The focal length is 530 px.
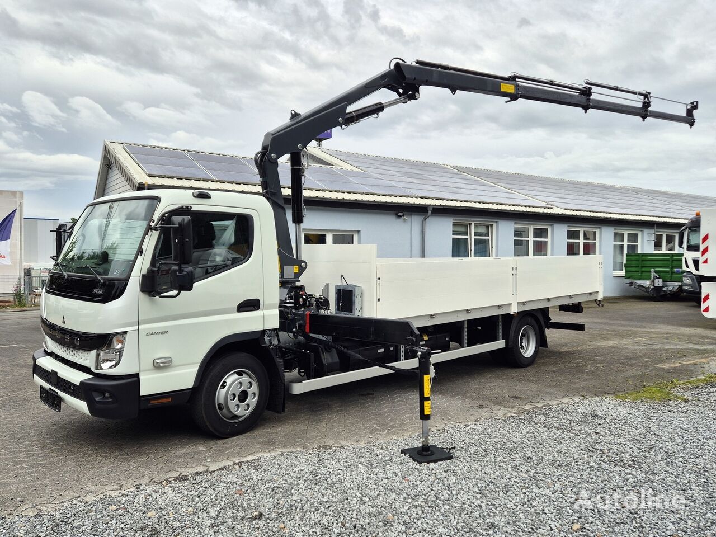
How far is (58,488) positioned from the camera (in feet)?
13.8

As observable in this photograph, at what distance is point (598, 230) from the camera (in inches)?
838

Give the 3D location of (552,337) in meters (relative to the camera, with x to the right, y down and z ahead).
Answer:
(4.29, 1.52, 11.69)

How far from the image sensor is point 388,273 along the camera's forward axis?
240 inches

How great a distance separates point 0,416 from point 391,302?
4652 millimetres

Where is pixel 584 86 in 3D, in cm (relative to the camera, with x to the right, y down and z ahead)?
(410, -328, 957)

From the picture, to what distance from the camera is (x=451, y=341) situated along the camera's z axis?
7.66 meters

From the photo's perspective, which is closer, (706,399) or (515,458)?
(515,458)

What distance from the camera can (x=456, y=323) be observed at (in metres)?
7.67

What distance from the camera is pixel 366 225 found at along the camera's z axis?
1462 centimetres

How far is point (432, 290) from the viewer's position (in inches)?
261

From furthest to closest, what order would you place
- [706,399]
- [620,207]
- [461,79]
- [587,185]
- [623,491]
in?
[587,185], [620,207], [461,79], [706,399], [623,491]

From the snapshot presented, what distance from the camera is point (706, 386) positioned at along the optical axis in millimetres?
7246

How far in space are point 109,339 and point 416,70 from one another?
5.55 m

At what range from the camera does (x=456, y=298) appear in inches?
275

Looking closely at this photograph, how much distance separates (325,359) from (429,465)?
6.12ft

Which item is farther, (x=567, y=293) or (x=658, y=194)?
(x=658, y=194)

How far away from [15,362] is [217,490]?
6845 millimetres

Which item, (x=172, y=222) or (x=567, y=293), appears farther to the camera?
(x=567, y=293)

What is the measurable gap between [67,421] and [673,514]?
19.0ft

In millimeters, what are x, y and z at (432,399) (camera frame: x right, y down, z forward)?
(948, 1658, 6727)

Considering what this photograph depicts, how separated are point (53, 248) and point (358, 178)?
2441cm

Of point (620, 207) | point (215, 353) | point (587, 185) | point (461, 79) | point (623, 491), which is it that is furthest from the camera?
point (587, 185)
